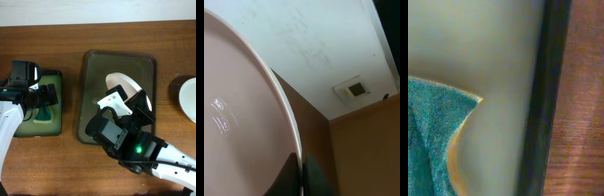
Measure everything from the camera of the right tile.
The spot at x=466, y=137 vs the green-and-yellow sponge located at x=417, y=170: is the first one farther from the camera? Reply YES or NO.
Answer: YES.
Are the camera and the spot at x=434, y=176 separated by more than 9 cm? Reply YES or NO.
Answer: YES.
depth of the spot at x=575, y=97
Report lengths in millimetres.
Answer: 235 mm.
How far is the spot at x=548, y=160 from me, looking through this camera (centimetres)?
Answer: 22.7 cm.
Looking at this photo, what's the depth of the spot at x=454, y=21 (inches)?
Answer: 8.2 in.
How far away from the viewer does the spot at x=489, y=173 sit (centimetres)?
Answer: 20.7 cm.
